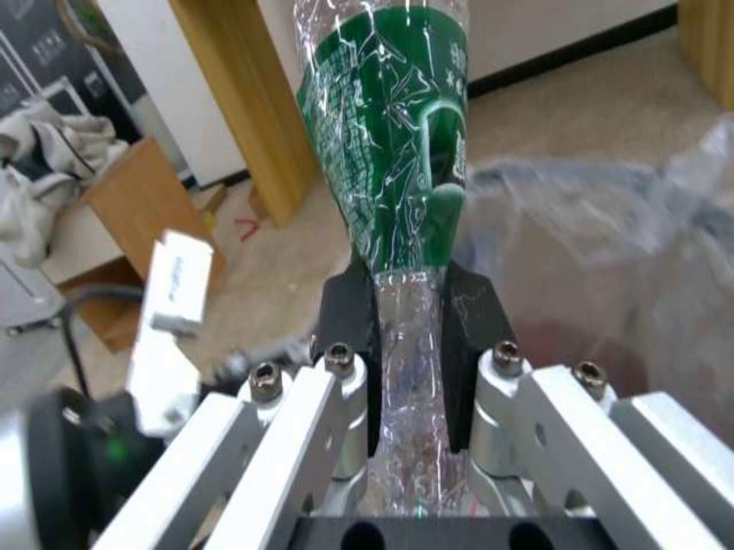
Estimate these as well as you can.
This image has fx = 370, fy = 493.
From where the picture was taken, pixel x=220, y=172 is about 2.090 m away.
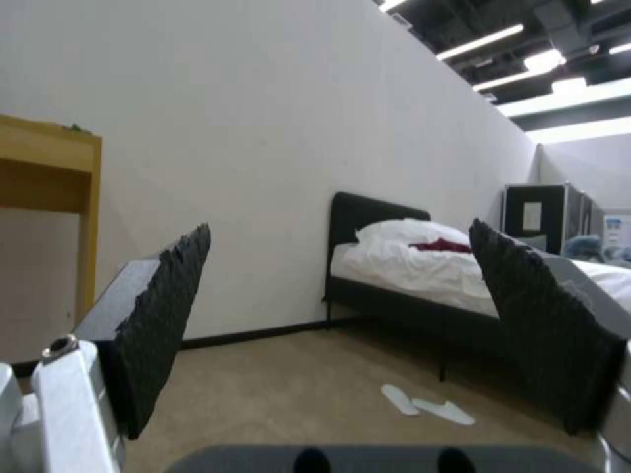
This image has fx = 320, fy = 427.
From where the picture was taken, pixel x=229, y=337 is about 2.019 m away.
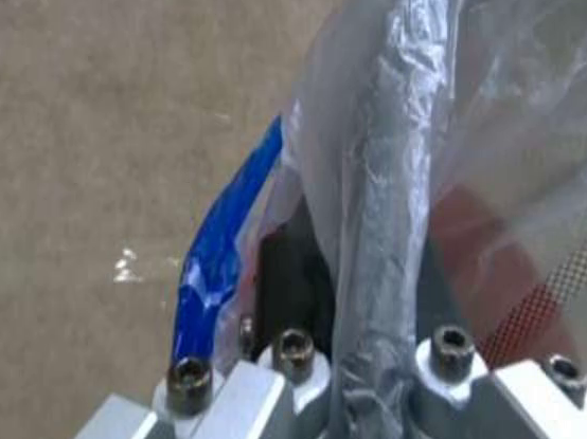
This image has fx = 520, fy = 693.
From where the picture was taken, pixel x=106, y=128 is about 0.650 m away.
